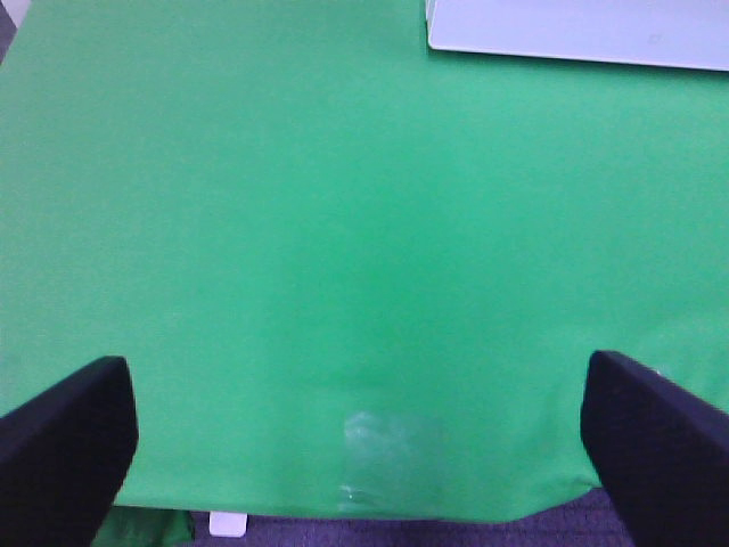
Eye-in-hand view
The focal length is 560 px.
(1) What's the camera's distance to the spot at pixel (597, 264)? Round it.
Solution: It's 0.40 metres away.
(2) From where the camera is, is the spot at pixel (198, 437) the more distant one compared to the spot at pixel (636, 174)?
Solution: Nope
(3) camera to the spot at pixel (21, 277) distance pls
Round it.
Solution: The depth is 0.38 metres.
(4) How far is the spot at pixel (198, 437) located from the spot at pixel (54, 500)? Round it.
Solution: Estimated: 0.26 metres.
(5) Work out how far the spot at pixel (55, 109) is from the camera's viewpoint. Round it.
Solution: I'd estimate 0.44 metres.
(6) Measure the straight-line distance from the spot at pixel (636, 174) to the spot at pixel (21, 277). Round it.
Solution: That's roughly 0.45 metres.
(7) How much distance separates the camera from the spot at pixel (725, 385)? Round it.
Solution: The camera is 0.36 metres from the spot at pixel (725, 385).
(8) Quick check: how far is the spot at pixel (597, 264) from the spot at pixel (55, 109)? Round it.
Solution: Straight line: 0.42 metres.
